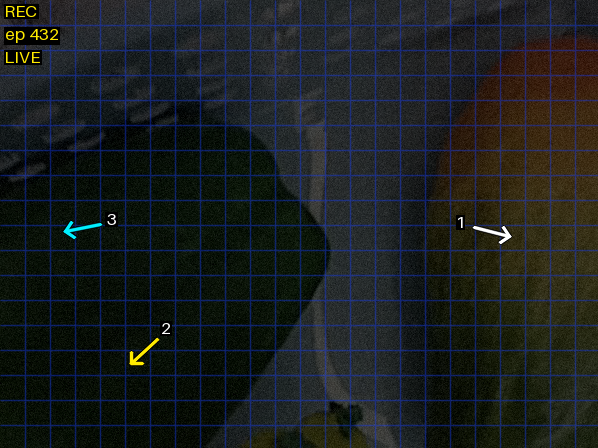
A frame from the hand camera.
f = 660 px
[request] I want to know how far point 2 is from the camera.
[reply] ~11.3 cm
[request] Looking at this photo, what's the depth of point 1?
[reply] ~13.3 cm
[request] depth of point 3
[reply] ~11.4 cm
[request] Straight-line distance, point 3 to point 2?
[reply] ~2.7 cm
